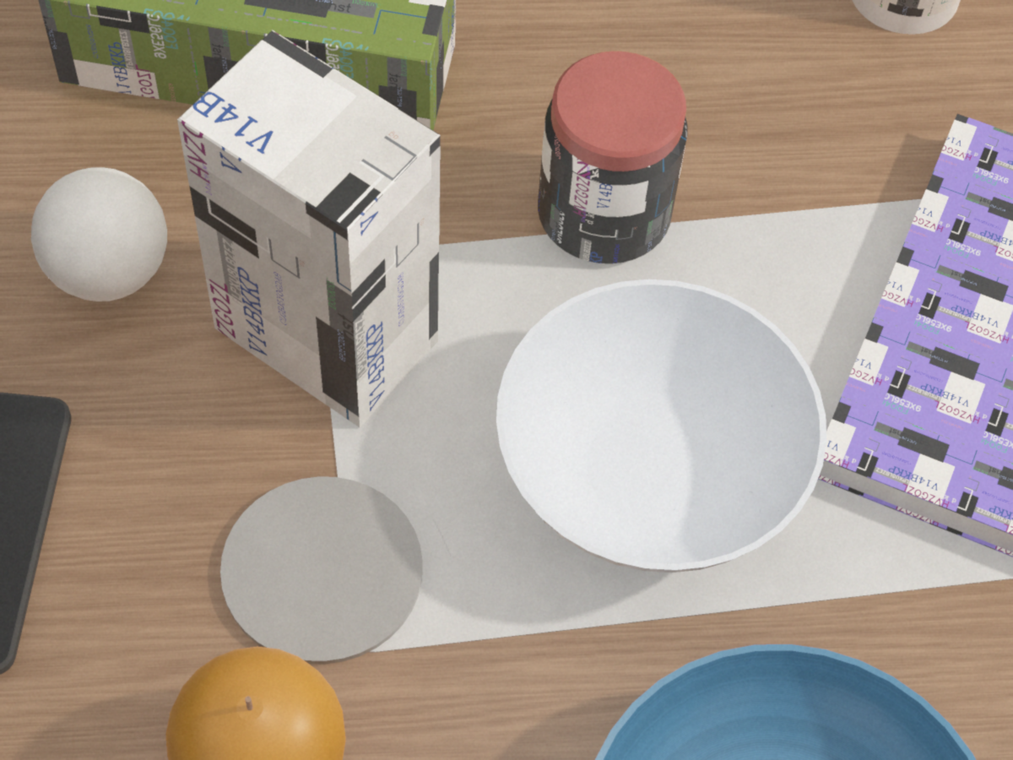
1. Which is nearer to us in this shot, the bowl at (661, 425) or the box at (316, 224)?
The box sits closer.
2. Tell me the distance from the camera to the ball at (99, 234). Measure in inches.
I'd estimate 36.9 inches.
3. For this image, determine the depth of the jar at (611, 157). Measure in inches.
Approximately 36.6 inches.
4. Depth estimate for point (313, 322), please. Measure in inches.
Around 35.4 inches.
5. From this vantage point, how far off is point (453, 566) in inches?
Depth: 36.3 inches.
6. Point (62, 520) closer than 18 inches to the lens? Write 1 for yes and 0 for no.
0
7. What's the z-distance of point (452, 183) from the camera in inches?
About 40.7 inches.
8. how far away is point (791, 682) from the camera in this shot
Measure in inches.
Estimated at 34.3 inches.
